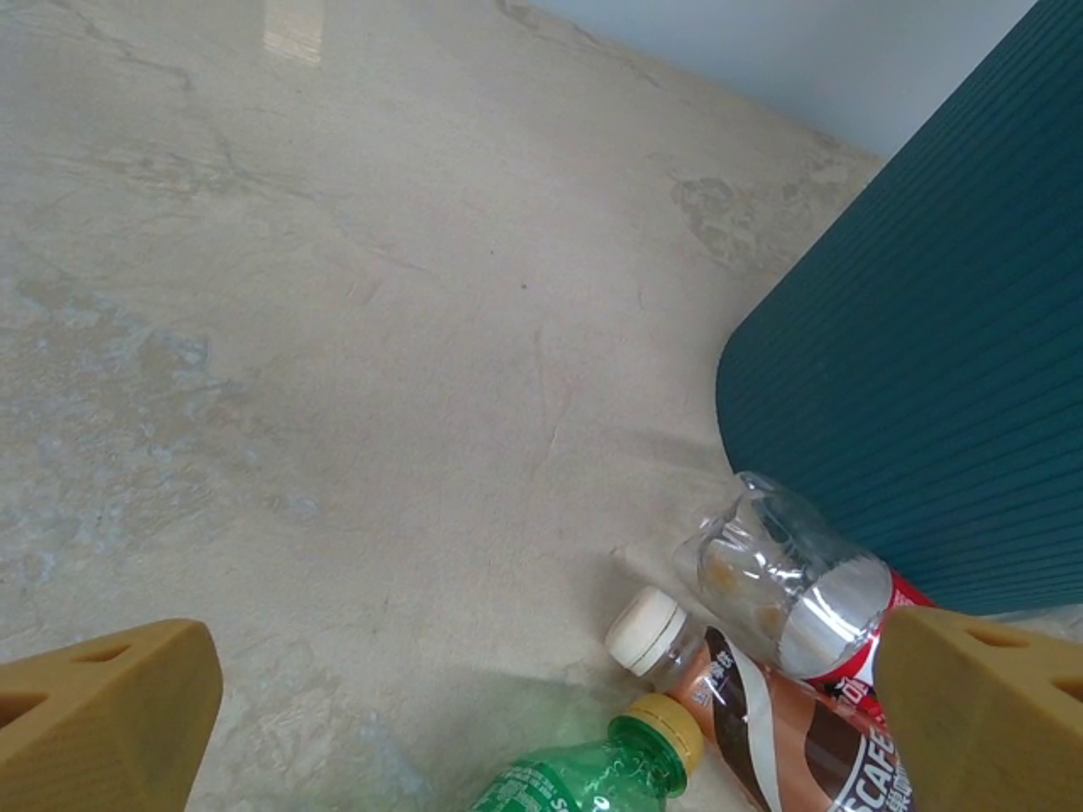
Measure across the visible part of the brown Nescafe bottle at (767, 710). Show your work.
True size ≈ 3.9 cm
Edge pixels: (732, 768), (788, 678)
Size in pixels = √((788 − 732)² + (768 − 678)²) = 106 px
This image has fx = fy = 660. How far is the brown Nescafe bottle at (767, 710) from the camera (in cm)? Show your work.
Distance = focal length × true size / size in pixels = 660 × 3.9 / 106 = 24.3 cm
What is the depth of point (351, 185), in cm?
33.4
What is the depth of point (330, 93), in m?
0.36
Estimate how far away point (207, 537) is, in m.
0.23
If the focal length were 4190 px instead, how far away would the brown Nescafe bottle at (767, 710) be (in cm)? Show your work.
Distance = focal length × true size / size in pixels = 4190 × 3.9 / 106 = 154.2 cm
